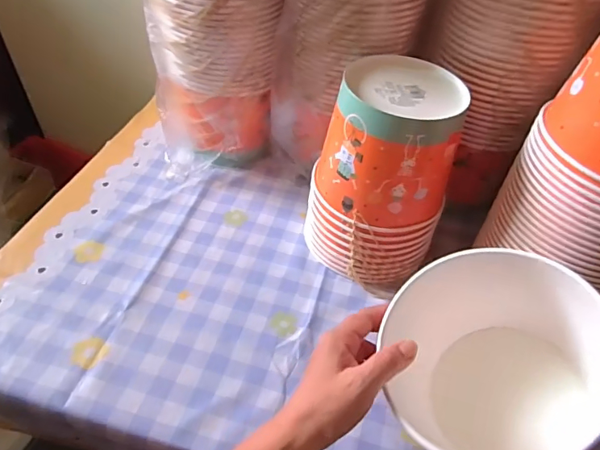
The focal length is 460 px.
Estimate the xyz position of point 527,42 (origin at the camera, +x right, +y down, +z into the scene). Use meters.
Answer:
(0.236, -0.189, 0.474)

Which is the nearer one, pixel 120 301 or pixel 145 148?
pixel 120 301

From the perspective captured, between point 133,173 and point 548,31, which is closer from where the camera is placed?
point 548,31

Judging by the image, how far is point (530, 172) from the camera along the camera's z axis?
45.9 cm

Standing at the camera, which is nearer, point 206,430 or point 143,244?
point 206,430

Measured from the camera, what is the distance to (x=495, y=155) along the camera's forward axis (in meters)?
0.588

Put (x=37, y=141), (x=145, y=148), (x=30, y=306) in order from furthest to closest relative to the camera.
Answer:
(x=37, y=141)
(x=145, y=148)
(x=30, y=306)

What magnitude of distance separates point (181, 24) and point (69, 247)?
31.4cm

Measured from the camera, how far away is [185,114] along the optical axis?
0.659 metres

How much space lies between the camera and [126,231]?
2.005 ft

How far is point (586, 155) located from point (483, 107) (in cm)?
16.9

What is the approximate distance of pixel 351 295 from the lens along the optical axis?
561 millimetres

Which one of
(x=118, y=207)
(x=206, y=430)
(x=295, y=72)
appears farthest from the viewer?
(x=118, y=207)

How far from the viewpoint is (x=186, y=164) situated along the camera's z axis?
2.314 feet

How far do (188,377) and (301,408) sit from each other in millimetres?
176

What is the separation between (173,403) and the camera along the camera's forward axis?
1.479 feet

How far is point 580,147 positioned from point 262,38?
38.6 cm

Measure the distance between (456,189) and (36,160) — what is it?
990mm

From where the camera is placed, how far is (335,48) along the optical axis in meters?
0.535

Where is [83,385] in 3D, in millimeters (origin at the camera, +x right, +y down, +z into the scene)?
(-217, 161, 457)

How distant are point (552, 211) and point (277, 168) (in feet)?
1.363

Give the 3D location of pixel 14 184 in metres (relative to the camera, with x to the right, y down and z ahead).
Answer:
(-0.582, -0.083, 0.935)

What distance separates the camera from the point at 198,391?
1.510ft
